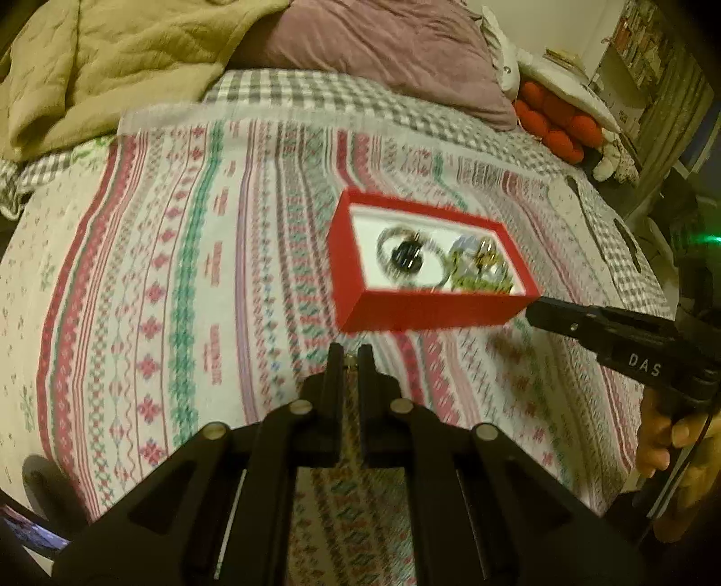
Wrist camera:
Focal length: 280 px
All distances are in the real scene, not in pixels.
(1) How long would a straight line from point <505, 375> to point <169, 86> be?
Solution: 21.3 in
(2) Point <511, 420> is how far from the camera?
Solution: 7.5 in
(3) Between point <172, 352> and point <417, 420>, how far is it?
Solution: 6.2 in
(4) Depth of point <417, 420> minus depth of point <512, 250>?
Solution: -6.9 in
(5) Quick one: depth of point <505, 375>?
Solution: 8.5 in
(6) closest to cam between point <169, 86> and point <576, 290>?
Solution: point <169, 86>
